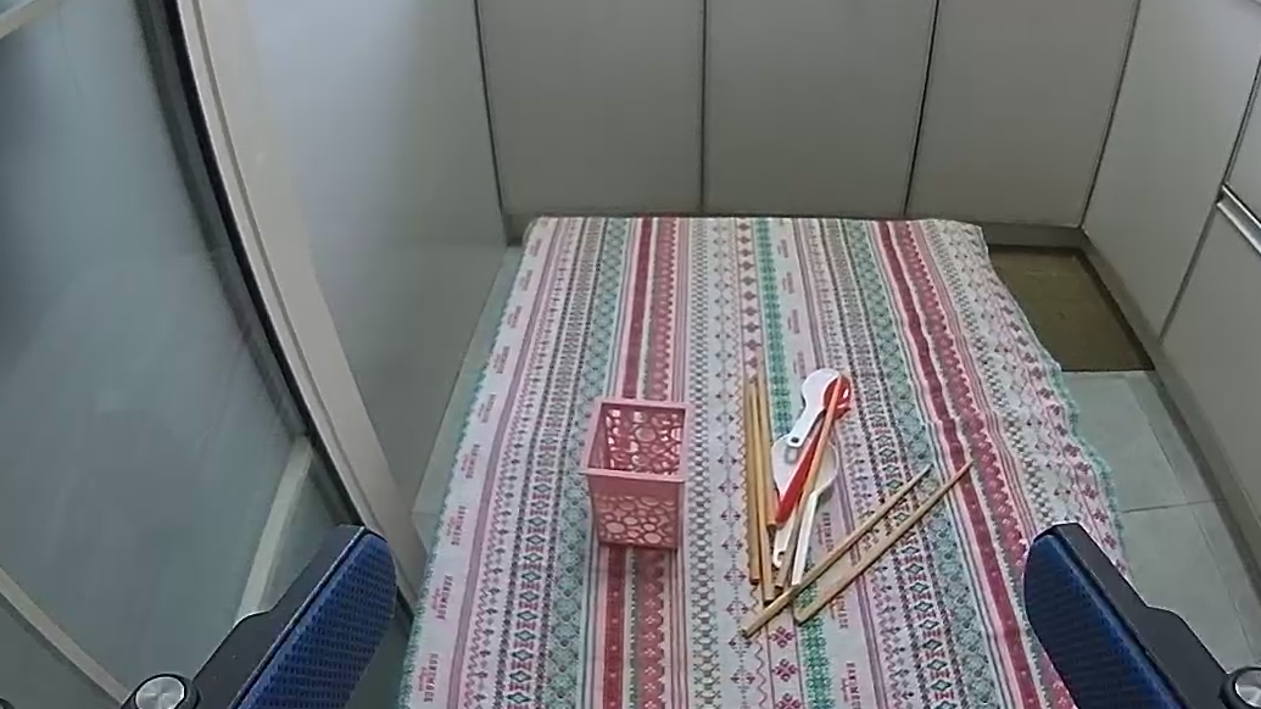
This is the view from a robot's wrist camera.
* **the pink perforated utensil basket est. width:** 7.2 centimetres
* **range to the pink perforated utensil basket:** 53.5 centimetres
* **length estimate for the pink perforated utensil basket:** 12.2 centimetres
